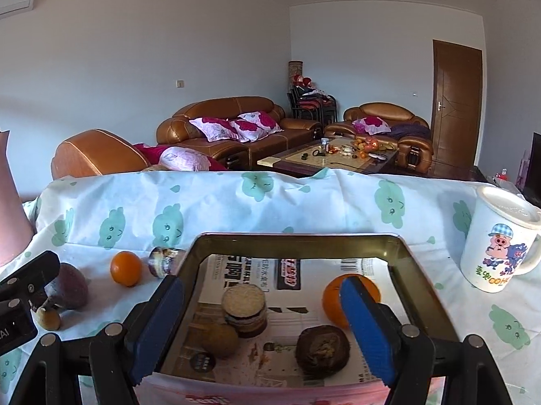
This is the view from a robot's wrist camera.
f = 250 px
So the gripper opens to 50 mm. Is the small cake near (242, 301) too wide for it?
=> No.
Right or left: which way would the orange near (125, 265) need to move to be horizontally centred in the frame?
=> Right.
Along the camera's axes, how far is it from the small cake near (242, 301) to the orange near (125, 265) in each of left/right, up/down and forward/back?
=> Left: 124 mm / up: 13 mm / forward: 47 mm.
